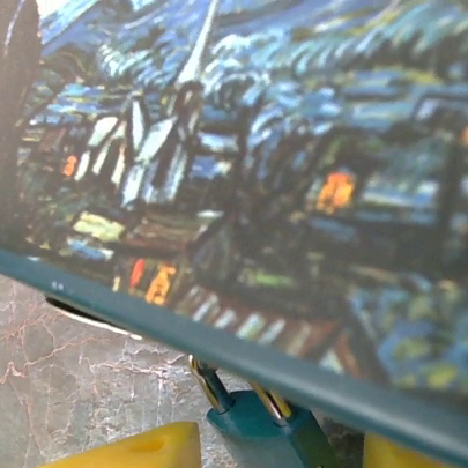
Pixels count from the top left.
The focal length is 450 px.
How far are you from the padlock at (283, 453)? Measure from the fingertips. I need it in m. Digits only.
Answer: 0.010
